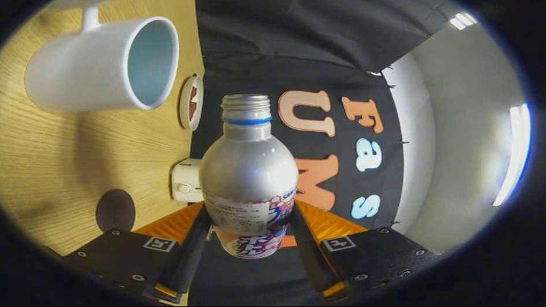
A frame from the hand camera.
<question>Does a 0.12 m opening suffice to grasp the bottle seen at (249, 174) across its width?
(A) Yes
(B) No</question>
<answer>A</answer>
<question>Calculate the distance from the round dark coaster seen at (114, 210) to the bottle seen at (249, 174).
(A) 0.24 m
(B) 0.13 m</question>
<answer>A</answer>
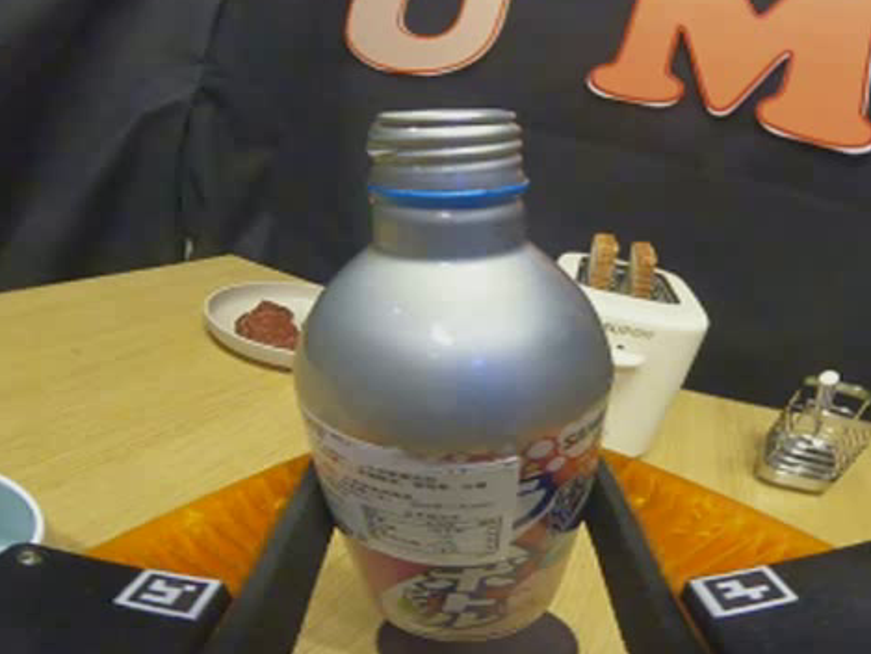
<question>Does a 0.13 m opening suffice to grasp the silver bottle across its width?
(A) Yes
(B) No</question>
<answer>A</answer>
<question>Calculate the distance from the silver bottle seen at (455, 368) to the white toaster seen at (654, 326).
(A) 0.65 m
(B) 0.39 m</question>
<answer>B</answer>
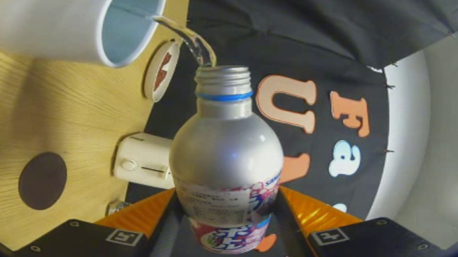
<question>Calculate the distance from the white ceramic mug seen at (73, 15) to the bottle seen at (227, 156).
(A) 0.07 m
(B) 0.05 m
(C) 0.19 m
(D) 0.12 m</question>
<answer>D</answer>
